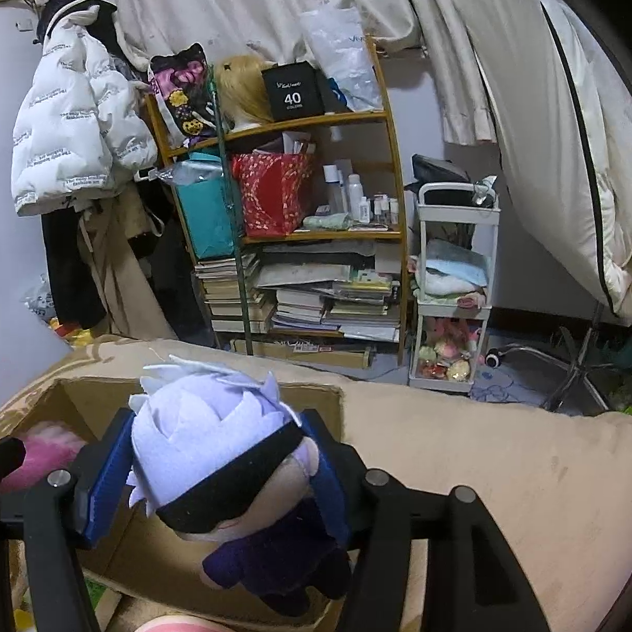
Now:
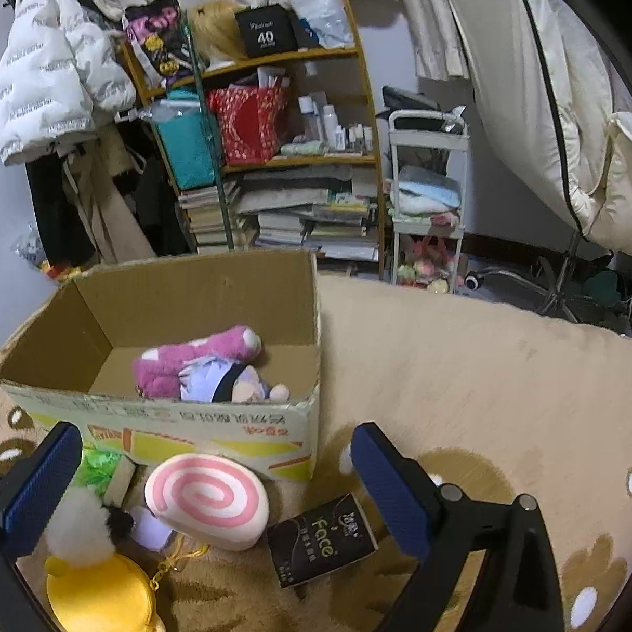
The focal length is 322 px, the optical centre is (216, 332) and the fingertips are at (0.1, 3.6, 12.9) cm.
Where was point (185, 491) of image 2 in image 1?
out of view
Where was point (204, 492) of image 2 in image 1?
out of view
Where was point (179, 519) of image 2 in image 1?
out of view
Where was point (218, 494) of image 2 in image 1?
out of view
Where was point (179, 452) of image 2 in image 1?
[168, 607]
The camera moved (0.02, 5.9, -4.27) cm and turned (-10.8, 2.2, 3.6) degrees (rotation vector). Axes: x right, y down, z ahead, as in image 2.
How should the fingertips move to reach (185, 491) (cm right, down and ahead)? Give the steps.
Match in image 1: out of view, so can't triangulate
Depth by eye ≈ 18.1 cm
Right of the camera ≈ -1.9 cm
Down from the camera ≈ 9.9 cm
Offset = (right, down, depth) − fingertips = (-1.9, 9.9, 18.1) − (0.1, 3.6, 12.9) = (-2.0, 6.3, 5.2) cm
Between the fingers? no
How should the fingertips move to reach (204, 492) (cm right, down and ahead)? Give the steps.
Match in image 1: out of view, so can't triangulate
Depth by eye ≈ 18.1 cm
Right of the camera ≈ -0.7 cm
Down from the camera ≈ 9.9 cm
Offset = (right, down, depth) − fingertips = (-0.7, 9.9, 18.1) − (0.1, 3.6, 12.9) = (-0.8, 6.3, 5.2) cm
Between the fingers? no
